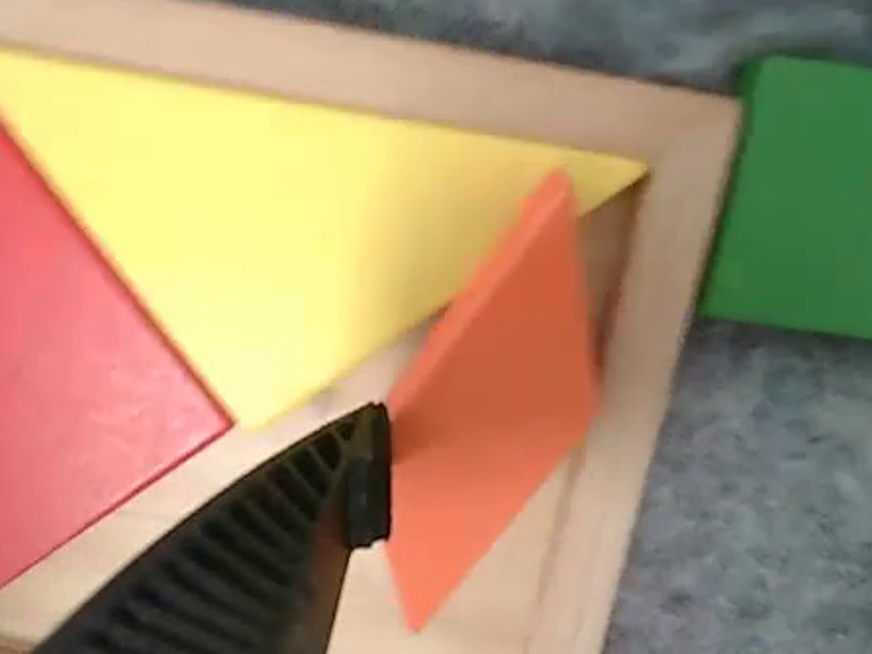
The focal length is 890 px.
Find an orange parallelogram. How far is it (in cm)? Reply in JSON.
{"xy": [488, 398], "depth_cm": 13.4}
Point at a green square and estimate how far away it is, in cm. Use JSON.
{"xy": [861, 196], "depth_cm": 12.2}
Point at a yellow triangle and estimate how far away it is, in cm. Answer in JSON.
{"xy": [294, 224], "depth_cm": 13.7}
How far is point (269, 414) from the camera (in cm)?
14.3
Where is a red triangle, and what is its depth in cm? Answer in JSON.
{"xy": [28, 353], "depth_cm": 14.2}
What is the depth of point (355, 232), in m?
0.136
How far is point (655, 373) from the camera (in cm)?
13.5
